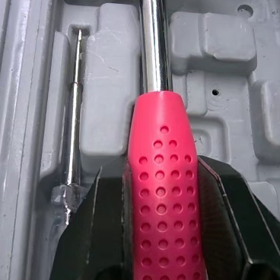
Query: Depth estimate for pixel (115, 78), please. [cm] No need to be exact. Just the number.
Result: 10
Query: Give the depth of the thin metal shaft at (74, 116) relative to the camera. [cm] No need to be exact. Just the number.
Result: 10
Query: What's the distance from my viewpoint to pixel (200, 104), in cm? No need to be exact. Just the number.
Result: 11
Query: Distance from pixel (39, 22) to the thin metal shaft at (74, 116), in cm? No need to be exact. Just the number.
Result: 3
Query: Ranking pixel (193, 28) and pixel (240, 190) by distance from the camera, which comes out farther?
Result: pixel (193, 28)
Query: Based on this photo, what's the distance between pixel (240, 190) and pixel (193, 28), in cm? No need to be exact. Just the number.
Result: 7
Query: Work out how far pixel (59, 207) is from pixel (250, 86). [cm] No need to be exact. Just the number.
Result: 8
